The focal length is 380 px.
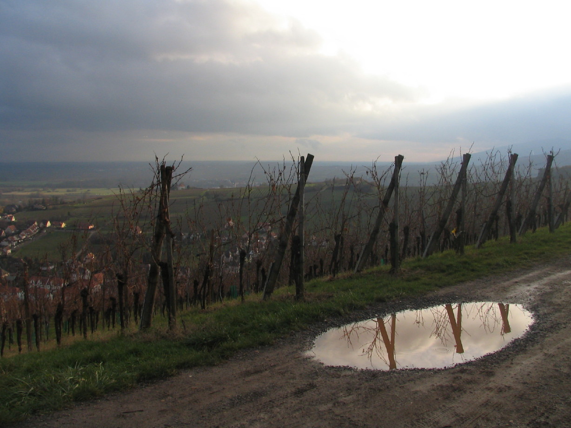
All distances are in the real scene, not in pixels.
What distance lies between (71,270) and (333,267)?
6723mm

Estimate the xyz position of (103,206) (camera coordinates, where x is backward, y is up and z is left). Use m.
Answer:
(-17.34, 0.34, 8.35)

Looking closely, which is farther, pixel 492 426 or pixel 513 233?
pixel 513 233

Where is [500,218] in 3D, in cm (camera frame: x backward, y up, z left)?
(-1903, -23, -1083)

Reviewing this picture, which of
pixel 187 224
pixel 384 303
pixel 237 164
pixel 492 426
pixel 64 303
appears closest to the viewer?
pixel 492 426

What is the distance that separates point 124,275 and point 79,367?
9.83 feet

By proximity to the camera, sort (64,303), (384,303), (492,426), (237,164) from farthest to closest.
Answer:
1. (237,164)
2. (64,303)
3. (384,303)
4. (492,426)

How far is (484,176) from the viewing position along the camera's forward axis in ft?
58.5

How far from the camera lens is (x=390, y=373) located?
4.30m

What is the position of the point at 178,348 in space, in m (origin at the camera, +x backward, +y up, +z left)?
(-5.40, -1.93, 1.53)

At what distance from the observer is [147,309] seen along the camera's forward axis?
6.63 metres

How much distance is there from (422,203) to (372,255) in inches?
122

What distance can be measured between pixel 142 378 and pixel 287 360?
1783 mm

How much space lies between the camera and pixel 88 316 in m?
14.0

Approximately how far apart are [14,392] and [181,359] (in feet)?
5.82

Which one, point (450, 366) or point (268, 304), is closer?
point (450, 366)

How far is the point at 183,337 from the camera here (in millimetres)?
5793

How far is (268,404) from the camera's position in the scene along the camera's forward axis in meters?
3.73

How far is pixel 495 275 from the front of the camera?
8.85 m

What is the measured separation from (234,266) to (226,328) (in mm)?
7582

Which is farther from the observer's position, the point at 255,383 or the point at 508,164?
the point at 508,164

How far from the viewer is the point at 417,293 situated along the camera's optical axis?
24.9 ft

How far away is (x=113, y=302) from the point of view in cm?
942
